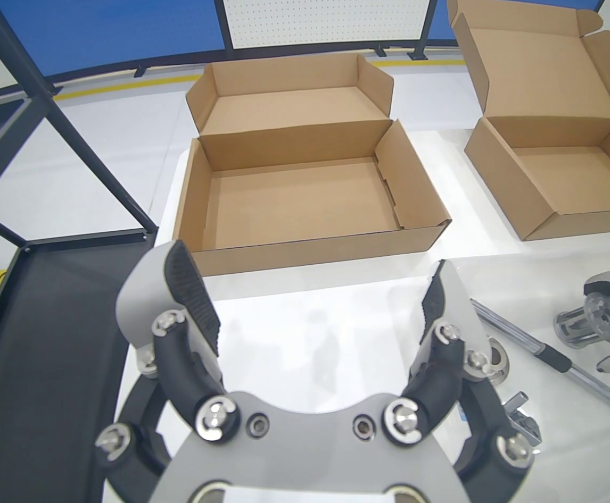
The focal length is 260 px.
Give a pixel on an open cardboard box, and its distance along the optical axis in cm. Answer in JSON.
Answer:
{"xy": [303, 201], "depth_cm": 39.0}

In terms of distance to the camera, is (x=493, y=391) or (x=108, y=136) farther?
(x=108, y=136)

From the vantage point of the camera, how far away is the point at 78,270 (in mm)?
470

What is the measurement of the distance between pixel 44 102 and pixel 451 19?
65.5 cm

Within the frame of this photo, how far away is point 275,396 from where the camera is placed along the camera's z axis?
0.259 m

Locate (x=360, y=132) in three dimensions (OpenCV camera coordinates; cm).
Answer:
(8.8, -19.0, 40.5)

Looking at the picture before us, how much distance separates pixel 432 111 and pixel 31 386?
170.7 centimetres

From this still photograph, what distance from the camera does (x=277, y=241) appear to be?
1.160 ft

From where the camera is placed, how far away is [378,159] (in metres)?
0.426

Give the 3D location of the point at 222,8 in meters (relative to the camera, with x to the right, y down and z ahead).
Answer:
(-0.430, -1.285, 1.239)

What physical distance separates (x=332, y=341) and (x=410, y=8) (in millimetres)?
1970

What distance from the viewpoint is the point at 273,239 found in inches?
13.98

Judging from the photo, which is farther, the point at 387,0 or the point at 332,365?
the point at 387,0

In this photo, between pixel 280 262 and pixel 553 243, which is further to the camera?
pixel 553 243

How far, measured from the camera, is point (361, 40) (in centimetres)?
150.4

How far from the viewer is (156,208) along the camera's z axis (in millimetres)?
870

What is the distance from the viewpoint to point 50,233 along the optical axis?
812 millimetres

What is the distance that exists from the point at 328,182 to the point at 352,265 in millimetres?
150
